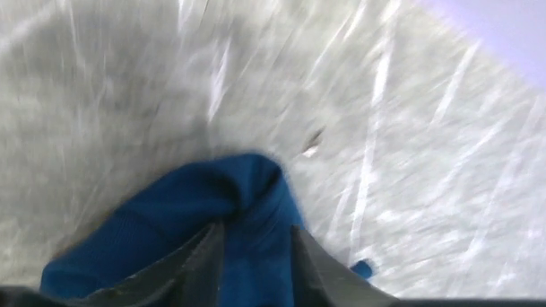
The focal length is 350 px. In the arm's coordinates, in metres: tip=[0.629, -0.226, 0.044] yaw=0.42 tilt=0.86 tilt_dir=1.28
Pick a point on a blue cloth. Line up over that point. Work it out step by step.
Blue cloth: at (242, 190)
Going straight down, the gripper lands at: (247, 225)
Error right in the image ~ -0.003 m
Error up in the image ~ 0.017 m
Image right, in the arm's axes = (cos(yaw), sin(yaw)) = (cos(0.42), sin(0.42)) = (0.913, 0.408)
Image up, in the arm's axes = (-sin(yaw), cos(yaw)) = (-0.408, 0.913)
Move = error right * image right + error up * image up = -0.003 * (0.913, 0.408) + 0.017 * (-0.408, 0.913) = (-0.010, 0.014) m
Goal = tip + move = (0.629, -0.226) + (-0.010, 0.014) = (0.619, -0.212) m
Length of the move = sqrt((-0.010)**2 + 0.014**2) = 0.017 m
Lined up before moving (within 0.02 m)? 0.017 < 0.02, so yes
